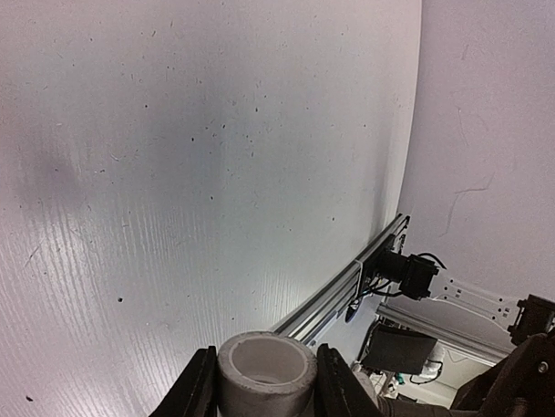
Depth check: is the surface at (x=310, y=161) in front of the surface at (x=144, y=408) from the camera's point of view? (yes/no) No.
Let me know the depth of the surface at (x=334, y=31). 304 mm.
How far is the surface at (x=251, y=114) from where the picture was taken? 241 mm.
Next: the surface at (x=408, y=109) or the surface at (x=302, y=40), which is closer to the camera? The surface at (x=302, y=40).
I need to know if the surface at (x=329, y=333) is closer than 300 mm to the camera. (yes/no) No.
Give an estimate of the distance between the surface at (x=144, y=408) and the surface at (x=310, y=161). 303 mm.
